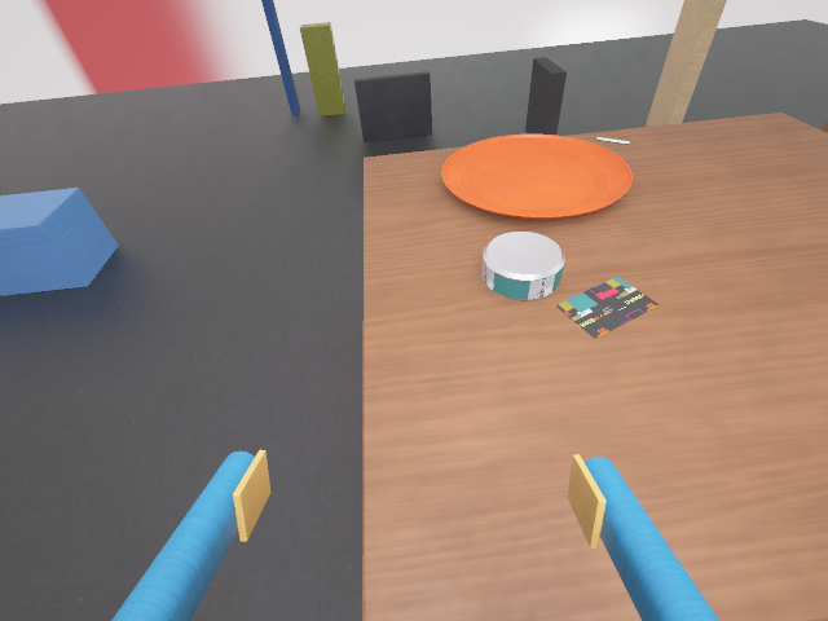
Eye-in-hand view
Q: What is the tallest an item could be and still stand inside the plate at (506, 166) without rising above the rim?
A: Around 1.7 cm
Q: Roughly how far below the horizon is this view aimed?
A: Around 44°
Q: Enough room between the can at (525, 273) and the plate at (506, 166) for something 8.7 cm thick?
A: No
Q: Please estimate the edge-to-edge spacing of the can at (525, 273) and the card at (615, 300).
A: Around 1.4 cm
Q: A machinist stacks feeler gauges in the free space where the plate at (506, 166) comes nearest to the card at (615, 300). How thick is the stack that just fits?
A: Around 10.4 cm
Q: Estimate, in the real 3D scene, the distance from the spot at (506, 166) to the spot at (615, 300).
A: Around 32.5 cm
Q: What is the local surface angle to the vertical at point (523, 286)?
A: Around 1°
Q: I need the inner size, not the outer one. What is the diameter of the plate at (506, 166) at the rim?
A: Around 26.3 cm
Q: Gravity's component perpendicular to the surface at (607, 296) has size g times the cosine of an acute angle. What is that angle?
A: Around 0°
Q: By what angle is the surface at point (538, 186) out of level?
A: Around 0°
